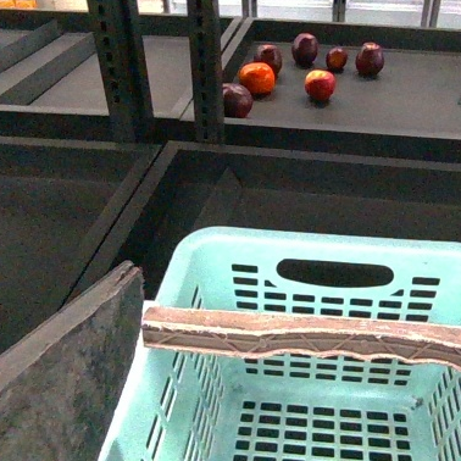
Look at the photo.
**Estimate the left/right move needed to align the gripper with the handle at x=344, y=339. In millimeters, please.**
12 millimeters right

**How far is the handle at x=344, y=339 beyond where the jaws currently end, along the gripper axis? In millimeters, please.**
72 millimeters

